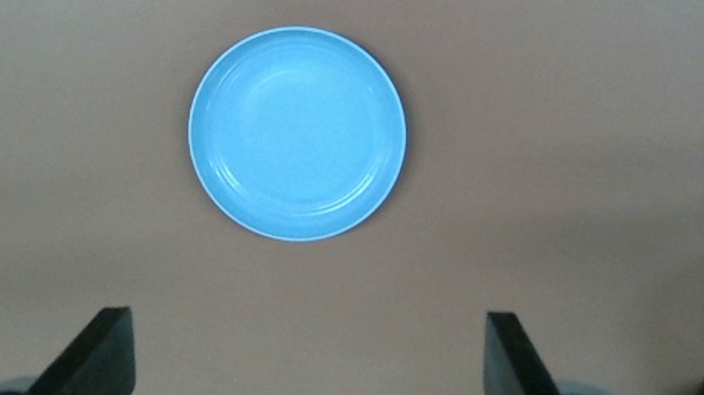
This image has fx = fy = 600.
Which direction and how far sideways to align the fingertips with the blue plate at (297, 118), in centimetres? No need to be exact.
That's 4 centimetres to the left.
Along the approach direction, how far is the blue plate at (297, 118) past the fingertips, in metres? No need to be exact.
Approx. 0.40 metres.
